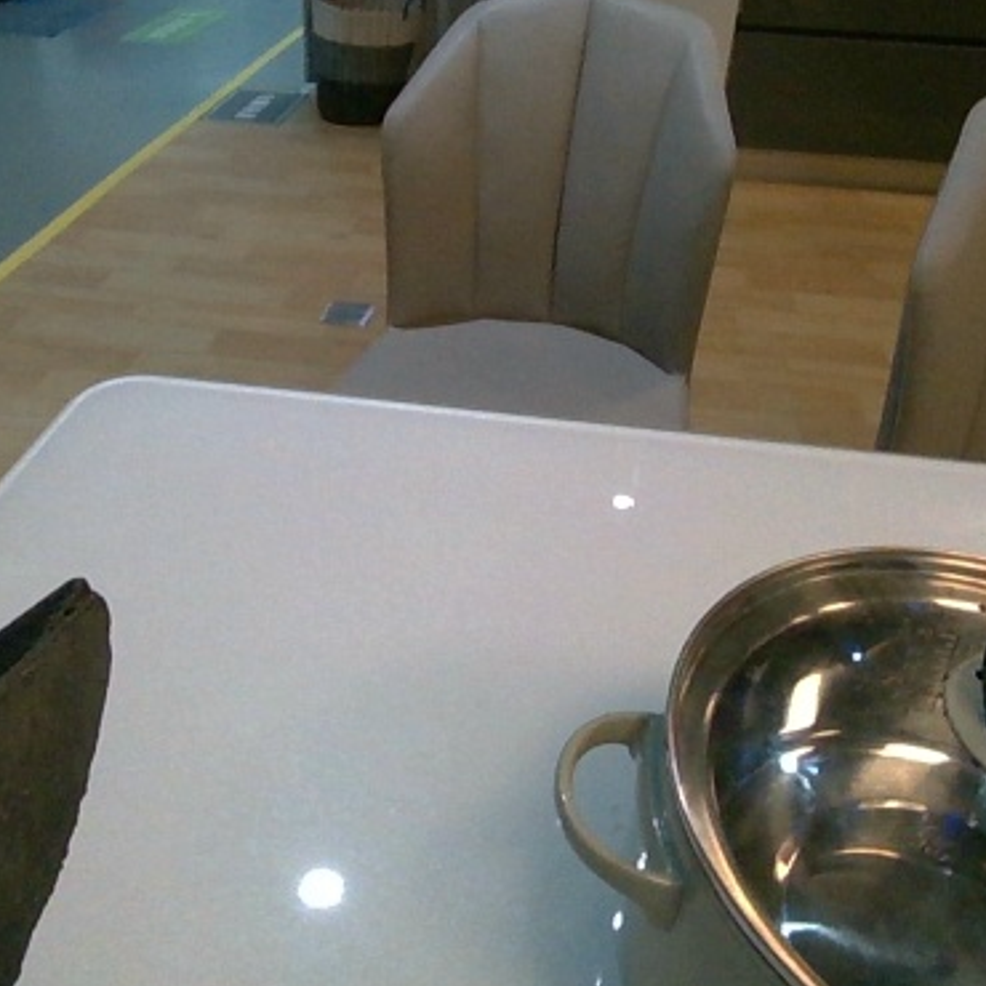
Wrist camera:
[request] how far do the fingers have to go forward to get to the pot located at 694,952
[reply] I'd say 0.123 m.
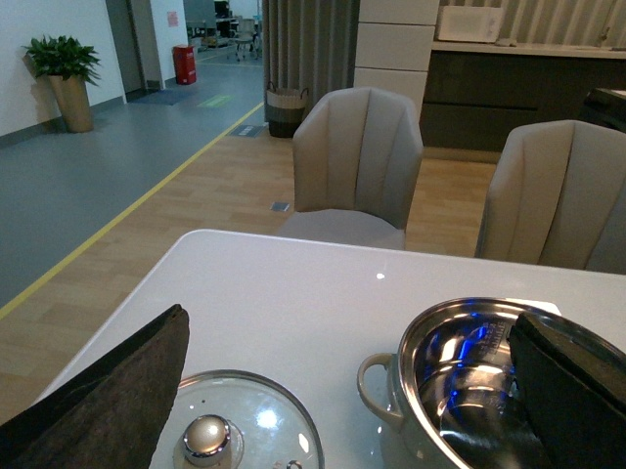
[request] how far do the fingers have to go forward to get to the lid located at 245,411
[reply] I'd say 0.223 m.
